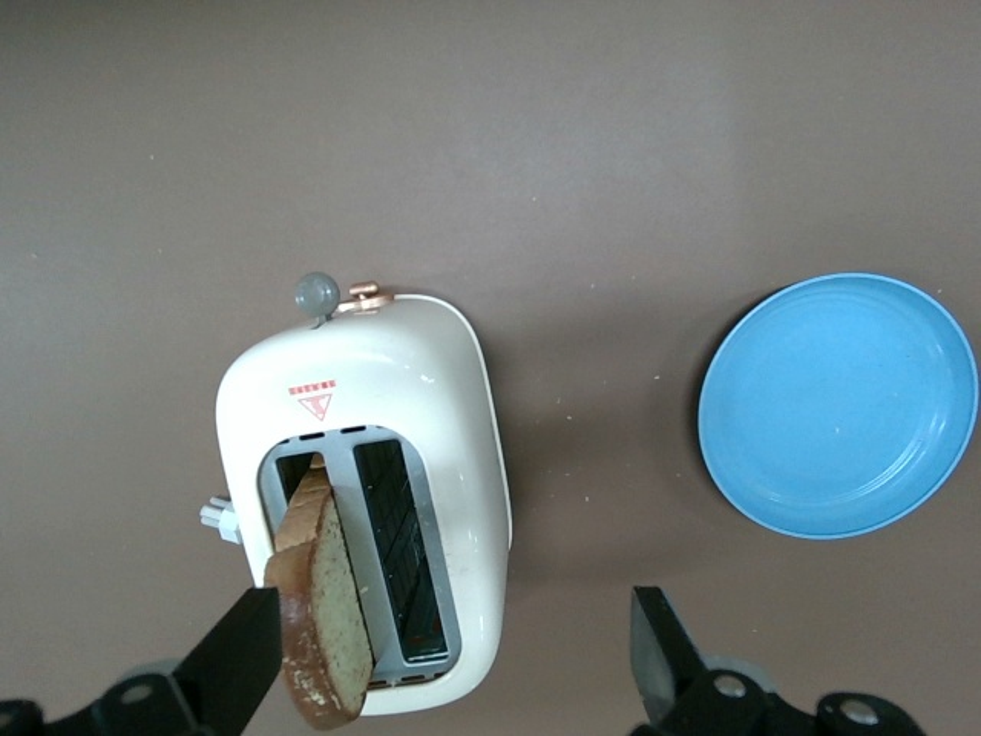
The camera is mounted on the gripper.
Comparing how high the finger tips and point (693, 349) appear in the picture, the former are lower.
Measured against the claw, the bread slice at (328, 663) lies left.
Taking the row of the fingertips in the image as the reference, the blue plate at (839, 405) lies above it.
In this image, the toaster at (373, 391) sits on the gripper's left.
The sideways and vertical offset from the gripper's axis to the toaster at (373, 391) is 49 millimeters to the left and 43 millimeters up.
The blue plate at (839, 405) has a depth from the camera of 442 millimeters.
